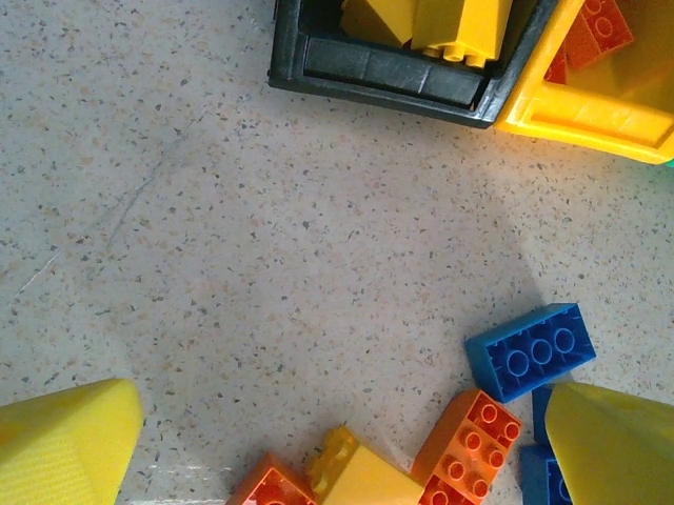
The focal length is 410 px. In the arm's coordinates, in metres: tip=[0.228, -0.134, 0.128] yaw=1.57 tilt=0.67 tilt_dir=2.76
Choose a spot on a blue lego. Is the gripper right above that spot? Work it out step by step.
Blue lego: pixel (532, 349)
Spot straight below the gripper: (277, 352)
Error right in the picture ~ 0.131 m
Error up in the picture ~ 0.001 m
Picture right, in the arm's axes = (cos(yaw), sin(yaw)) = (cos(1.57), sin(1.57)) = (0.001, 1.000)
Picture up, in the arm's axes = (-sin(yaw), cos(yaw)) = (-1.000, 0.001)
Move = error right * picture right + error up * picture up = 0.131 * (0.001, 1.000) + 0.001 * (-1.000, 0.001) = (-0.001, 0.131) m
Goal = tip + move = (0.228, -0.134) + (-0.001, 0.131) = (0.227, -0.003) m
Length of the move = sqrt((-0.001)**2 + 0.131**2) = 0.131 m
Lined up (within 0.02 m)? 0.131 >= 0.02, so no
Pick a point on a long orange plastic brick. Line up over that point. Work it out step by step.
Long orange plastic brick: pixel (600, 32)
Spot straight below the gripper: (277, 352)
Error right in the picture ~ 0.197 m
Error up in the picture ~ 0.198 m
Picture right, in the arm's axes = (cos(yaw), sin(yaw)) = (cos(1.57), sin(1.57)) = (0.001, 1.000)
Picture up, in the arm's axes = (-sin(yaw), cos(yaw)) = (-1.000, 0.001)
Move = error right * picture right + error up * picture up = 0.197 * (0.001, 1.000) + 0.198 * (-1.000, 0.001) = (-0.198, 0.197) m
Goal = tip + move = (0.228, -0.134) + (-0.198, 0.197) = (0.030, 0.063) m
Length of the move = sqrt((-0.198)**2 + 0.197**2) = 0.279 m
Lined up already (within 0.02 m)? 0.279 >= 0.02, so no
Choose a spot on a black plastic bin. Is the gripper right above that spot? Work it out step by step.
Black plastic bin: pixel (317, 60)
Spot straight below the gripper: (277, 352)
Error right in the picture ~ 0.010 m
Error up in the picture ~ 0.136 m
Picture right, in the arm's axes = (cos(yaw), sin(yaw)) = (cos(1.57), sin(1.57)) = (0.001, 1.000)
Picture up, in the arm's axes = (-sin(yaw), cos(yaw)) = (-1.000, 0.001)
Move = error right * picture right + error up * picture up = 0.010 * (0.001, 1.000) + 0.136 * (-1.000, 0.001) = (-0.136, 0.010) m
Goal = tip + move = (0.228, -0.134) + (-0.136, 0.010) = (0.092, -0.124) m
Length of the move = sqrt((-0.136)**2 + 0.010**2) = 0.136 m
Lined up (within 0.02 m)? 0.136 >= 0.02, so no
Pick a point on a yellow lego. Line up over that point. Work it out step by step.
Yellow lego: pixel (457, 31)
Spot straight below the gripper: (277, 352)
Error right in the picture ~ 0.070 m
Error up in the picture ~ 0.148 m
Picture right, in the arm's axes = (cos(yaw), sin(yaw)) = (cos(1.57), sin(1.57)) = (0.001, 1.000)
Picture up, in the arm's axes = (-sin(yaw), cos(yaw)) = (-1.000, 0.001)
Move = error right * picture right + error up * picture up = 0.070 * (0.001, 1.000) + 0.148 * (-1.000, 0.001) = (-0.148, 0.070) m
Goal = tip + move = (0.228, -0.134) + (-0.148, 0.070) = (0.080, -0.064) m
Length of the move = sqrt((-0.148)**2 + 0.070**2) = 0.164 m
Lined up already (within 0.02 m)? 0.164 >= 0.02, so no
